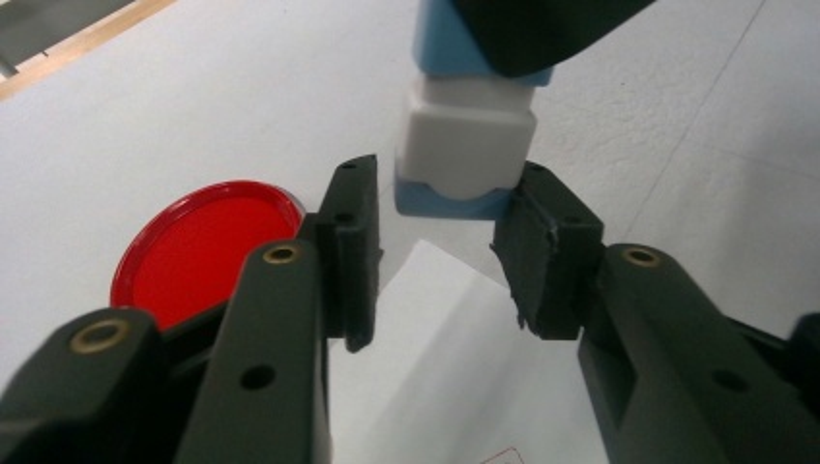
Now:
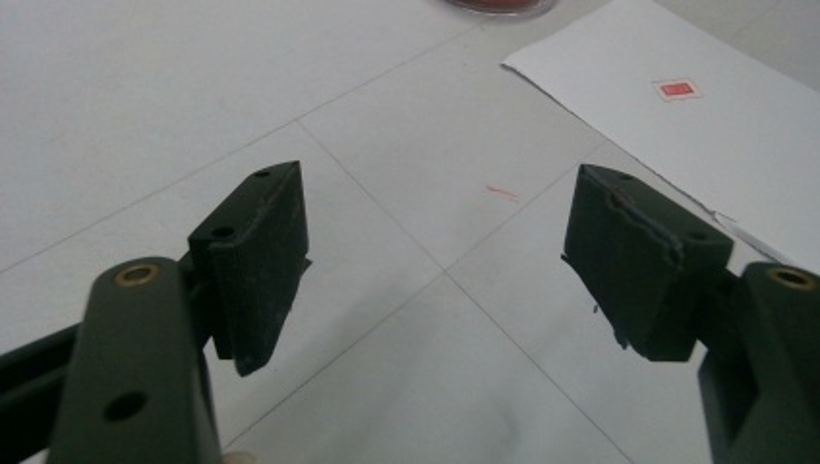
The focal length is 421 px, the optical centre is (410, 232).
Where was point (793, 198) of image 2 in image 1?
out of view
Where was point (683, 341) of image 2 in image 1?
on the gripper
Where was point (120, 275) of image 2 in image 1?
on the gripper
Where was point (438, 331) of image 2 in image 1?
out of view
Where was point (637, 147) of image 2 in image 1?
out of view
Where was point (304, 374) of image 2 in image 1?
out of view
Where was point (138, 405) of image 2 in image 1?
on the gripper
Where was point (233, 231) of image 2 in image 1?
on the gripper
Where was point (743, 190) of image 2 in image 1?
out of view
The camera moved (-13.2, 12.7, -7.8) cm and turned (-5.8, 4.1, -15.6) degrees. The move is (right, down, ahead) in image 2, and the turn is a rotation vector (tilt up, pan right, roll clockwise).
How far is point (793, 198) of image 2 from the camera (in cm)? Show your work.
In image 1: out of view, so can't triangulate
Depth: about 16.8 cm
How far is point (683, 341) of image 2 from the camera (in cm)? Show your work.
In image 1: it moves with the camera, so can't triangulate
Depth: about 8.0 cm
